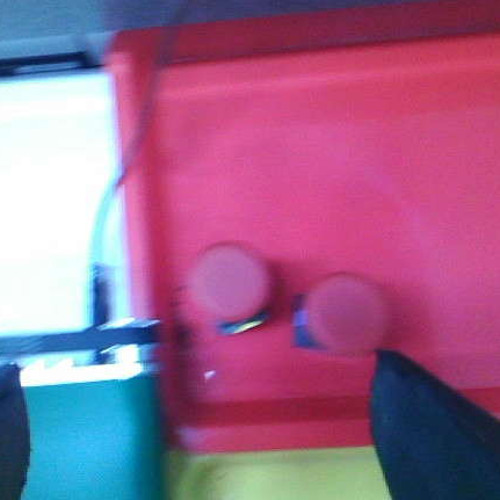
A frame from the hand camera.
> What's the depth of the red tray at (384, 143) in this frame? In inches, please. Answer in a sentence.
The red tray sits 13.7 inches from the camera.
> Left or right: which way must the jaws travel to line up with the red tray? Answer in a sentence.
Measured against the claw, the red tray lies right.
